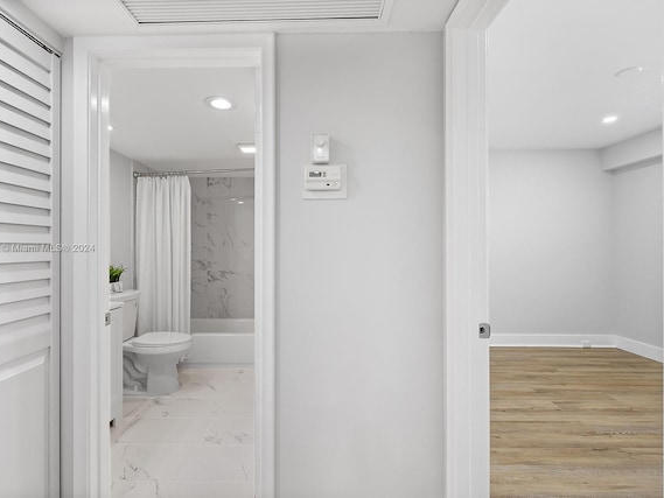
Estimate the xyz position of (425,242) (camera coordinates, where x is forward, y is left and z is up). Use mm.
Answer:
(1743, -381, 29)

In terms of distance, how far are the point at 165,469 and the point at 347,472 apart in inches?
45.9

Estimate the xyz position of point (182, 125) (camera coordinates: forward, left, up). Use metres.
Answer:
(3.28, 1.17, 0.97)

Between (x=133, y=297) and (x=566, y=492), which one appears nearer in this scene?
(x=566, y=492)

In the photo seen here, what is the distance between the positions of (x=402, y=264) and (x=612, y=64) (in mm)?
2343

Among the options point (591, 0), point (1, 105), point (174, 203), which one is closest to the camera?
point (1, 105)

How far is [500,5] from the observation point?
142 centimetres

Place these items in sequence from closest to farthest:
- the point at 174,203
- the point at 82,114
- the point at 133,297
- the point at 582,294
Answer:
the point at 82,114 < the point at 133,297 < the point at 174,203 < the point at 582,294

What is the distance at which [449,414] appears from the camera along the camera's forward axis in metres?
1.65

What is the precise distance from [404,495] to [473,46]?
1.78m

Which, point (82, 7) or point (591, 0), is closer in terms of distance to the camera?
point (82, 7)

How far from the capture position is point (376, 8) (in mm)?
1556

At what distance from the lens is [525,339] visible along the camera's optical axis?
211 inches

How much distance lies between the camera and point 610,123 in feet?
13.9

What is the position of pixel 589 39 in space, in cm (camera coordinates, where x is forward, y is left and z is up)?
(251, -150, 122)

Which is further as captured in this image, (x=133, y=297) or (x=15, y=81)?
(x=133, y=297)

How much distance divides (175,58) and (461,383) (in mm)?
1749

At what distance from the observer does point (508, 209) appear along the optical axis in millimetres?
5363

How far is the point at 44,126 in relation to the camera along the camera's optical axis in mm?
1603

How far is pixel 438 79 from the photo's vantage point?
1.73m

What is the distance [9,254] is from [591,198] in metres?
5.83

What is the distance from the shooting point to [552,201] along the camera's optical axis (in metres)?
5.33

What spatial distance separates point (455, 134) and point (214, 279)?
14.1 feet
